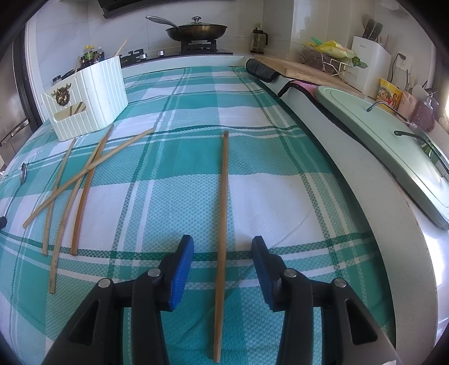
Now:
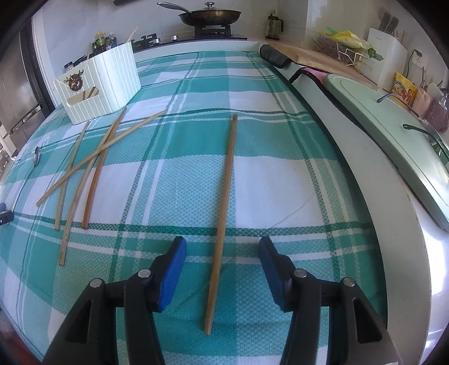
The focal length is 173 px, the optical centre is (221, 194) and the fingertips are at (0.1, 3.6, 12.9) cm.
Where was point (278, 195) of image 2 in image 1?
[277, 213]
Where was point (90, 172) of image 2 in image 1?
[77, 193]
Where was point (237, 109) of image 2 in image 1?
[227, 125]
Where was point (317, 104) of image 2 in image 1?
[308, 117]
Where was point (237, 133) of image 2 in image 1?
[229, 150]
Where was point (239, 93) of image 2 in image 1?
[228, 109]
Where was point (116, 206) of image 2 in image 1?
[107, 231]
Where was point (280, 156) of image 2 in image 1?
[275, 172]
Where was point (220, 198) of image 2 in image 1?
[217, 220]
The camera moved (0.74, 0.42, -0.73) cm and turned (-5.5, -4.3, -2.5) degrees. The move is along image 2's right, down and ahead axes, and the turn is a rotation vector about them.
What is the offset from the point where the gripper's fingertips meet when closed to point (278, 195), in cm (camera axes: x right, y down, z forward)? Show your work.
Same point in image 1: (277, 213)
Lens distortion: small
With the camera's turn undone = (277, 213) rotated by (5.5, 4.3, 2.5) degrees = (291, 199)
Shift in x = 291 - 278 = 13 px
Pixels from centre = 291 - 221 = 70 px
Depth = (focal length * move right - pixels from centre * move ahead) / shift = (173 * 0.74 - 70 * (-0.73)) / 13 = (128.02 - (-51.1)) / 13 = 179.12 / 13 = 13.8 cm
Right of the camera ≈ 4.7 cm
Down from the camera ≈ 0.1 cm
Offset = (right, down, depth) - fingertips = (4.7, 0.1, 13.8) - (0.1, 3.6, 12.9) = (4.6, -3.5, 0.9) cm
Between the fingers? no
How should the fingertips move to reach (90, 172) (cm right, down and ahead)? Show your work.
Same point in image 1: (77, 193)
Lens distortion: too large to triangulate
Depth ≈ 16.8 cm
Right of the camera ≈ -16.3 cm
Down from the camera ≈ -2.7 cm
Offset = (right, down, depth) - fingertips = (-16.3, -2.7, 16.8) - (0.1, 3.6, 12.9) = (-16.4, -6.3, 3.9) cm
Between the fingers? no
